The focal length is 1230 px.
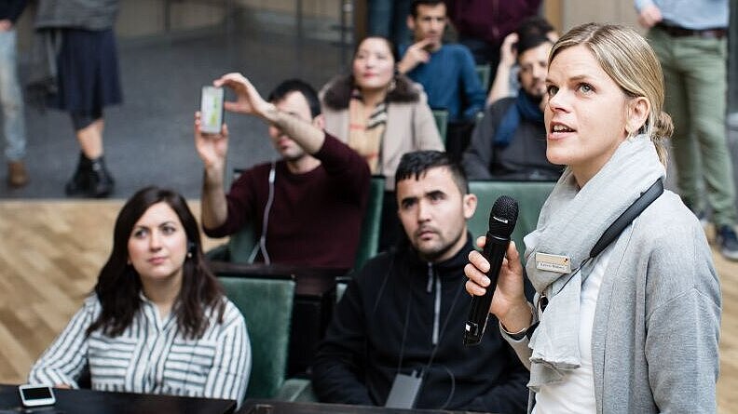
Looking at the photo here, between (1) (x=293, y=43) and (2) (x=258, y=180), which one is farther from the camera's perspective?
(1) (x=293, y=43)

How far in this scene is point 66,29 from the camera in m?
7.64

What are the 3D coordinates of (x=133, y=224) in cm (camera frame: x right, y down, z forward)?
(-67, 5, 350)

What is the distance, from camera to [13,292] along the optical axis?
5652 mm

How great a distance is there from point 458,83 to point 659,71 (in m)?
4.94

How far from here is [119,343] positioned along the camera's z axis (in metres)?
3.39

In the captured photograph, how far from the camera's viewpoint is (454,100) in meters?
6.59

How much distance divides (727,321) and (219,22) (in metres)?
4.83

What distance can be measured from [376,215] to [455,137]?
1.49 m

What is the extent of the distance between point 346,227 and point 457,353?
4.45 ft

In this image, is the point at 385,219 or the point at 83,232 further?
the point at 83,232

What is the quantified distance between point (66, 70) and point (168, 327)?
468 cm

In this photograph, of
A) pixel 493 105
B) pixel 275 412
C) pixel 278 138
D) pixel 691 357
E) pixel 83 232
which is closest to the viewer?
pixel 691 357

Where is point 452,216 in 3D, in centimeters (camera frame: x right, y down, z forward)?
(24, 3, 345)

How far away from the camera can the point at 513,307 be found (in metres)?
1.83

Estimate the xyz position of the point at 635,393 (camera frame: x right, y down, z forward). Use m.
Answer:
(0.36, 0.25, 1.64)

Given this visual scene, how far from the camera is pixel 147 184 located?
307 inches

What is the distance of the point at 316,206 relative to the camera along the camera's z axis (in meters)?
4.54

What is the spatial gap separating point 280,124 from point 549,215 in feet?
8.18

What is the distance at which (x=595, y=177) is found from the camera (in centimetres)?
165

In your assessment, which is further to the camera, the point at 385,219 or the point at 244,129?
the point at 244,129

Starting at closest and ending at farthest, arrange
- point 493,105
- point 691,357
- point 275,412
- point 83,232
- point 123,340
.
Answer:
1. point 691,357
2. point 275,412
3. point 123,340
4. point 493,105
5. point 83,232

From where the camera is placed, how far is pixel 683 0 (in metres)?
5.64
